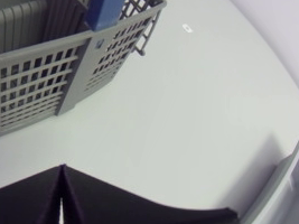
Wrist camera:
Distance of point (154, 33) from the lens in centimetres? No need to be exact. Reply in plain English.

Point (154, 33) appears at a camera distance of 36 cm.

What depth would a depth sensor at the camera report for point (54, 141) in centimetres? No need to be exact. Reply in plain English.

The range from the camera to point (54, 141) is 22 cm.

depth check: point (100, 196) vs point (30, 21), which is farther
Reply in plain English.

Looking at point (100, 196) and point (30, 21), the one further back is point (30, 21).

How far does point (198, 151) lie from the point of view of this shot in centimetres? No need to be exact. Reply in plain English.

The estimated depth of point (198, 151) from the camera is 30 cm.

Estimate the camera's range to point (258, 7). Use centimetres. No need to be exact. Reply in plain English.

From where the picture was taken, point (258, 7) is about 56 cm away.

